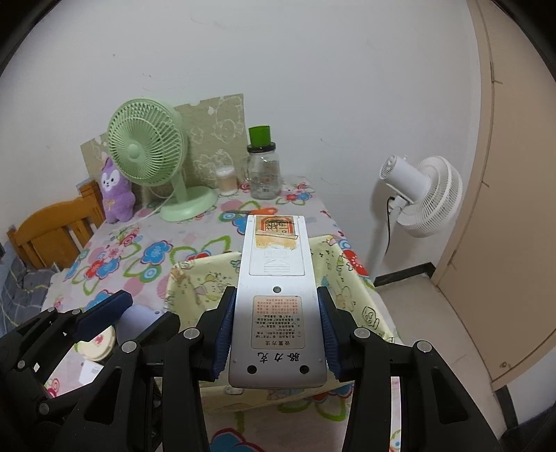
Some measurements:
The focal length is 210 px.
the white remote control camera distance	11.7 centimeters
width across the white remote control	4.2 centimeters
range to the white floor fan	54.4 centimeters
